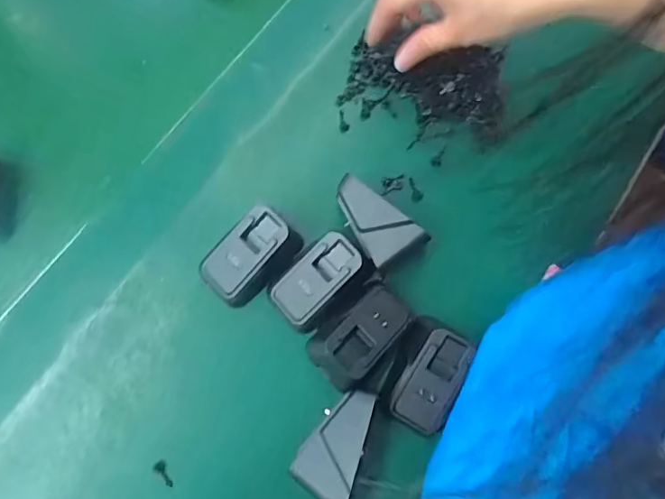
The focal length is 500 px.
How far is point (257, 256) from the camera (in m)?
0.32
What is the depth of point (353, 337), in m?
0.30
